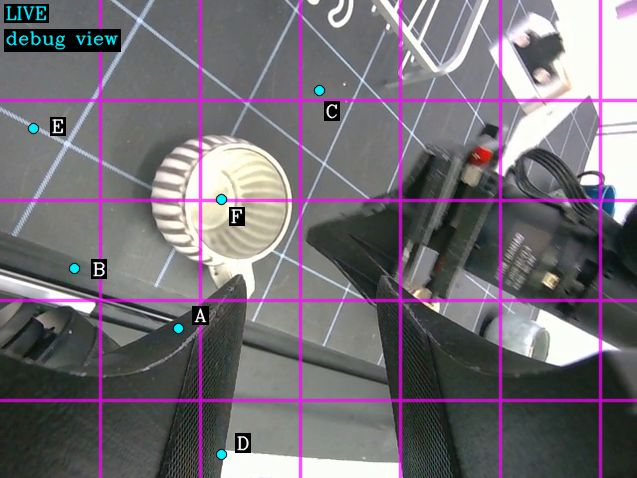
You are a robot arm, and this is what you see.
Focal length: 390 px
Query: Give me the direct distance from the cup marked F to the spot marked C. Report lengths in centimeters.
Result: 15.8
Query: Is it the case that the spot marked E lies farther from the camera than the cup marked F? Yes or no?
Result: No
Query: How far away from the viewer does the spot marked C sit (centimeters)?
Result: 40.3
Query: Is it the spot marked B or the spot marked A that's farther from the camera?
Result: spot marked B
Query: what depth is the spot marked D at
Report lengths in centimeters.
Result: 11.4
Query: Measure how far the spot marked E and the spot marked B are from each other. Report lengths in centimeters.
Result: 10.1
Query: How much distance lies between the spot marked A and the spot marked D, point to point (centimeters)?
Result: 4.4
